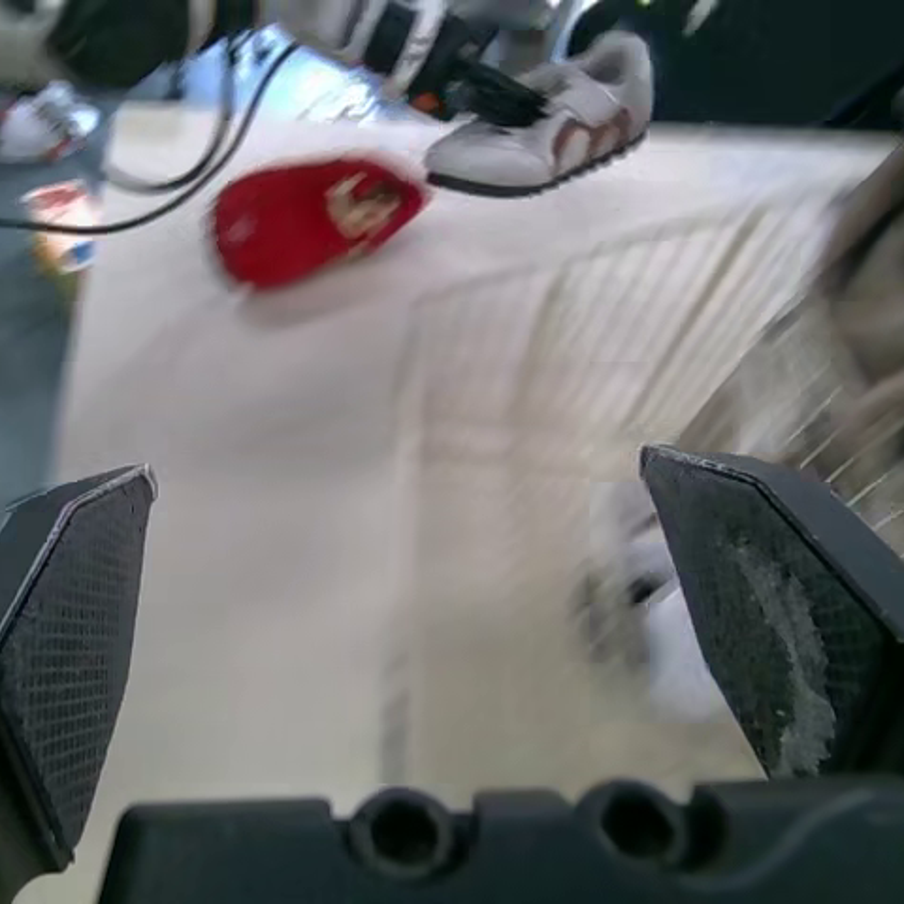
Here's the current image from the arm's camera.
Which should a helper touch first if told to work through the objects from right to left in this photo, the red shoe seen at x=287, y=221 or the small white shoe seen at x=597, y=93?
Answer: the small white shoe
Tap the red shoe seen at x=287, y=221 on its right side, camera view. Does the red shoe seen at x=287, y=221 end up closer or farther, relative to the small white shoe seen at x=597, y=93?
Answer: farther
